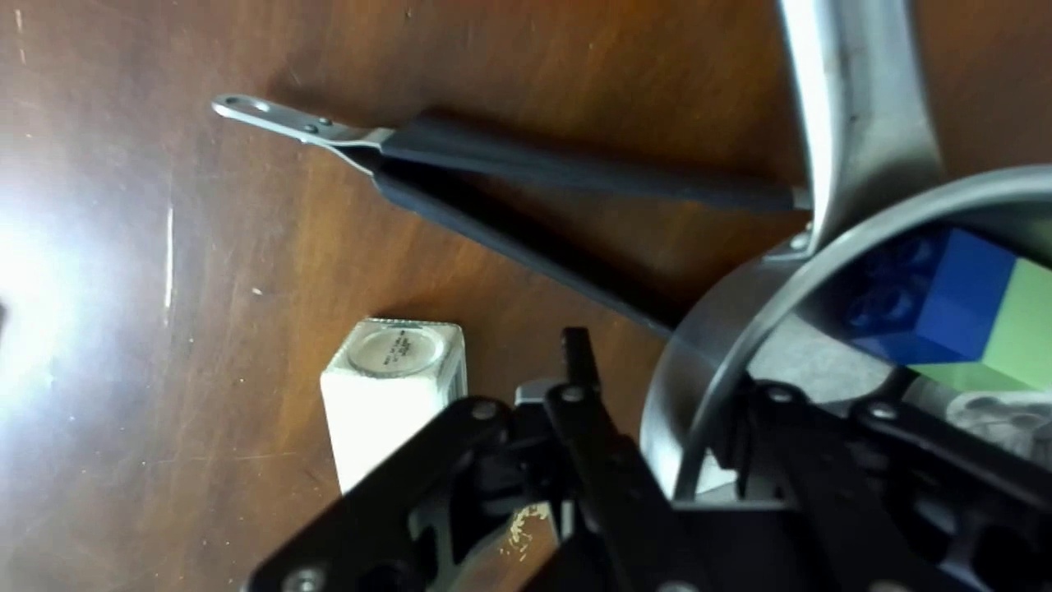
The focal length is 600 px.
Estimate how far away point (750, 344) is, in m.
0.131
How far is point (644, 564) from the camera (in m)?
0.073
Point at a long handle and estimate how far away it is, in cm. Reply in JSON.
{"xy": [870, 107], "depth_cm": 12.8}
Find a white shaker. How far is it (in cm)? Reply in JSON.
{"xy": [394, 404], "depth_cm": 20.0}
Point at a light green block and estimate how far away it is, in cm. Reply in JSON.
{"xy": [1028, 329], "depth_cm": 16.4}
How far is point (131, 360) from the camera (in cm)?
25.6
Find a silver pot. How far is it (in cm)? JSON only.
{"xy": [699, 353], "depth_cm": 15.4}
